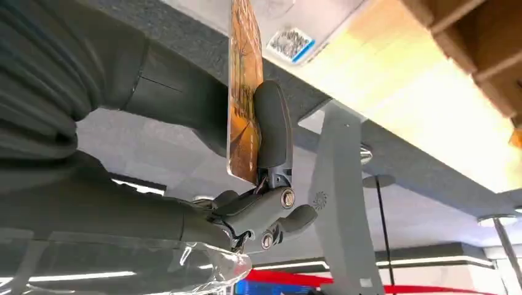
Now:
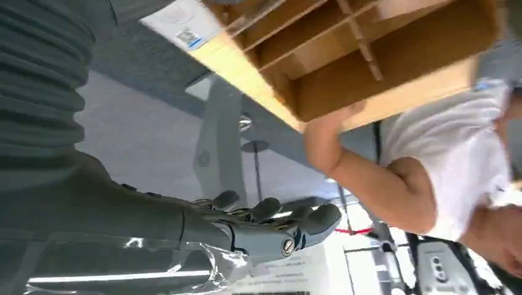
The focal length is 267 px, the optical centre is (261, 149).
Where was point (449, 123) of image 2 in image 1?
out of view
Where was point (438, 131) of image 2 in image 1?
out of view
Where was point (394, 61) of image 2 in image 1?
out of view
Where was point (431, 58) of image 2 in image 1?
out of view
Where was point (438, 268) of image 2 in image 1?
out of view
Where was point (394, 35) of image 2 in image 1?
out of view
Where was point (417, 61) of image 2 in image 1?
out of view
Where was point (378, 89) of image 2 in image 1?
out of view
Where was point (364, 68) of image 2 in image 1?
out of view
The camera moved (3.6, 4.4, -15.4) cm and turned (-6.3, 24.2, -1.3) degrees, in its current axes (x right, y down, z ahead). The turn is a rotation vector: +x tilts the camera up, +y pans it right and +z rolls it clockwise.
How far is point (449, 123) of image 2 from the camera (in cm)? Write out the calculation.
Same point in image 1: out of view, so can't triangulate
Estimated depth ≈ 66.5 cm
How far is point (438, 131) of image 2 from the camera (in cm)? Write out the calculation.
Same point in image 1: out of view, so can't triangulate
Estimated depth ≈ 67.2 cm
